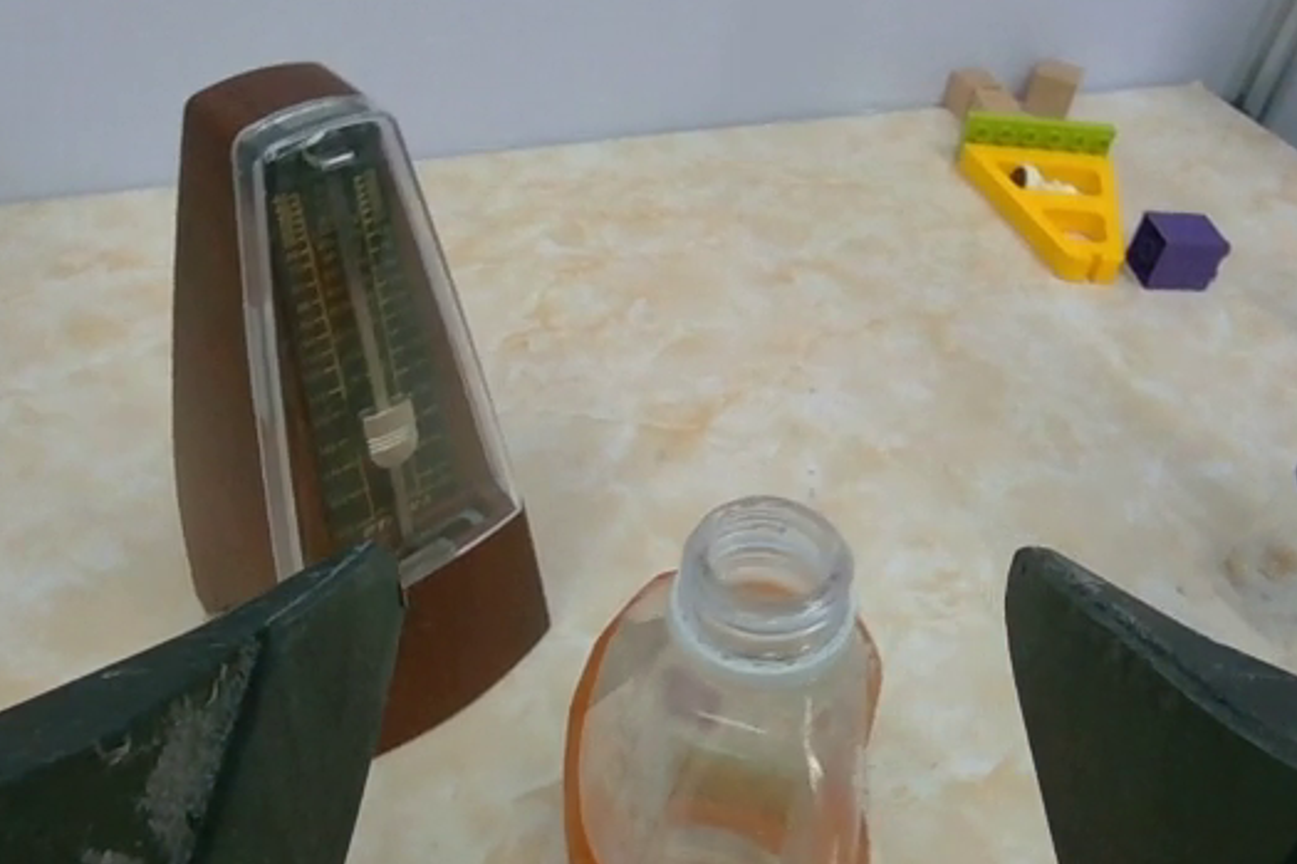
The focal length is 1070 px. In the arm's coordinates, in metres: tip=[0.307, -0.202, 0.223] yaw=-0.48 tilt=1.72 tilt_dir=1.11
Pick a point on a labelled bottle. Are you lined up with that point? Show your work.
Labelled bottle: at (733, 674)
Spot straight below the gripper: (670, 729)
Gap right in the picture ≈ 0.009 m
Gap up in the picture ≈ 0.002 m
Picture right, in the arm's axes = (cos(yaw), sin(yaw)) = (cos(-0.48), sin(-0.48)) = (0.887, -0.462)
Picture up, in the arm's axes = (-sin(yaw), cos(yaw)) = (0.462, 0.887)
Move = gap right × picture right + gap up × picture up = 0.009 × (0.887, -0.462) + 0.002 × (0.462, 0.887) = (0.009, -0.002) m
Goal = tip + move = (0.307, -0.202) + (0.009, -0.002) = (0.316, -0.204) m
Length of the move = √(0.009² + (-0.002)²) = 0.009 m
Lined up (within 0.02 m)? 0.009 < 0.02, so yes
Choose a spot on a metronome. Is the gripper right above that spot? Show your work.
Metronome: at (340, 444)
Spot straight below the gripper: (670, 729)
Gap right in the picture ≈ -0.086 m
Gap up in the picture ≈ 0.114 m
Picture right, in the arm's axes = (cos(yaw), sin(yaw)) = (cos(-0.48), sin(-0.48)) = (0.887, -0.462)
Picture up, in the arm's axes = (-sin(yaw), cos(yaw)) = (0.462, 0.887)
Move = gap right × picture right + gap up × picture up = -0.086 × (0.887, -0.462) + 0.114 × (0.462, 0.887) = (-0.024, 0.141) m
Goal = tip + move = (0.307, -0.202) + (-0.024, 0.141) = (0.283, -0.061) m
Length of the move = √((-0.024)² + 0.141²) = 0.143 m
Lined up (within 0.02 m)? 0.143 ≥ 0.02, so no
